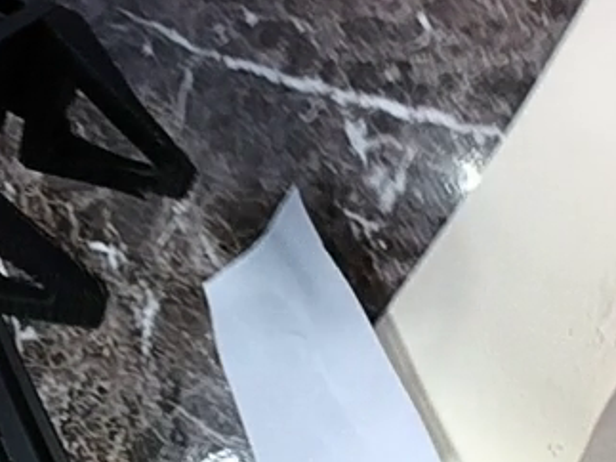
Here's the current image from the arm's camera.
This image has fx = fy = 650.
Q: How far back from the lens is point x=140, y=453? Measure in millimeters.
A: 269 millimeters from the camera.
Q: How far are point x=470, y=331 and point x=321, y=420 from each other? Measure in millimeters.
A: Looks like 63 millimeters.
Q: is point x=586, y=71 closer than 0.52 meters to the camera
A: yes
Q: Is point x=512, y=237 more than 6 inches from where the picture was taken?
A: yes
